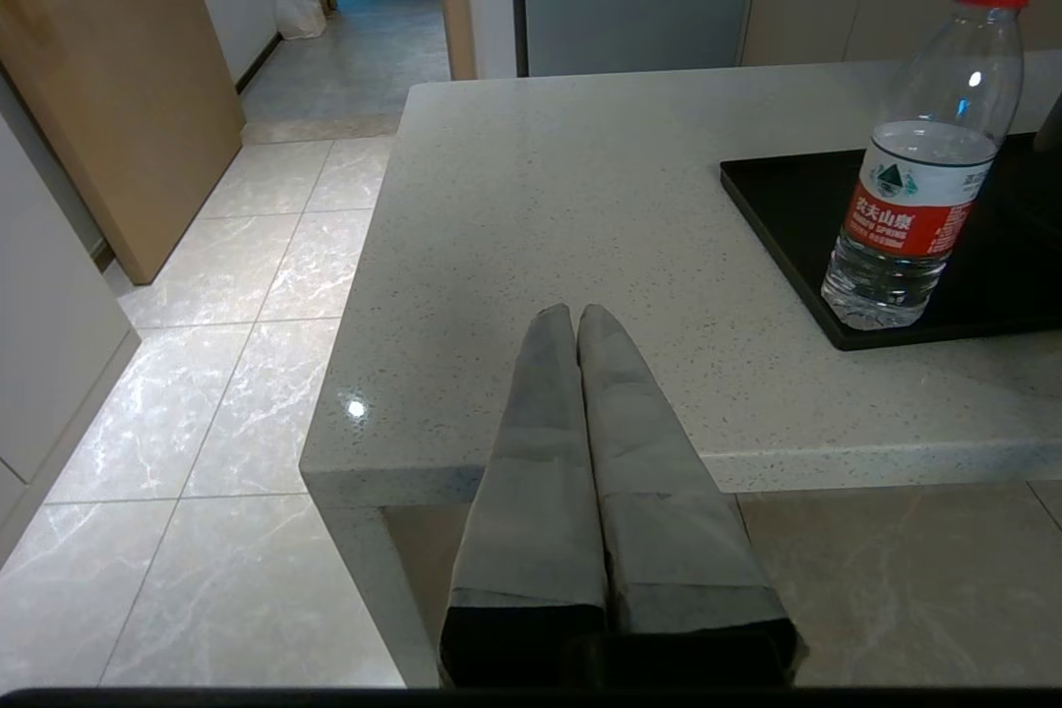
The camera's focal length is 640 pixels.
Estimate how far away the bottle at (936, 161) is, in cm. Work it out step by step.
Real span ≈ 6.6 cm
Opposite edges: (873, 132), (981, 183)
Apparent span = √((981 - 873)² + (183 - 132)²) = 119 px
Distance from the camera = focal length · real span / apparent span = 640 · 6.6 / 119 = 35.5 cm
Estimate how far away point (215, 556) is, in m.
1.321
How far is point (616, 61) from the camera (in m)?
1.827
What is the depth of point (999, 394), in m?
0.402
